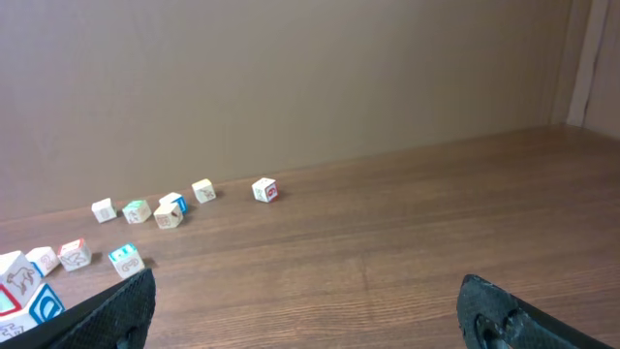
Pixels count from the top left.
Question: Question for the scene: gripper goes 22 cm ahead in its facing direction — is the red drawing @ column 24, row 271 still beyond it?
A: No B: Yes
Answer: A

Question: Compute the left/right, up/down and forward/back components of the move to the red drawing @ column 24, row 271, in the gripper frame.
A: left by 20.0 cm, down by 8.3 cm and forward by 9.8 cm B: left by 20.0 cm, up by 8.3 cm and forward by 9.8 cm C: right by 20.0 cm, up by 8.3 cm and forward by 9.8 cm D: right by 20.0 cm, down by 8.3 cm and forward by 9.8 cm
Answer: A

